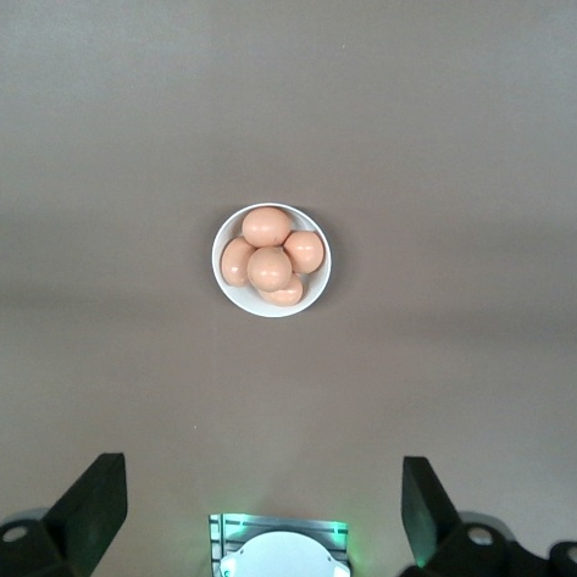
Wrist image vertical direction from the gripper axis for the egg at pixel (267, 225) = up
remaining stroke from fingertips to the egg at pixel (267, 225) = 30.6 centimeters
the egg at pixel (267, 225) horizontal side vs hand = left
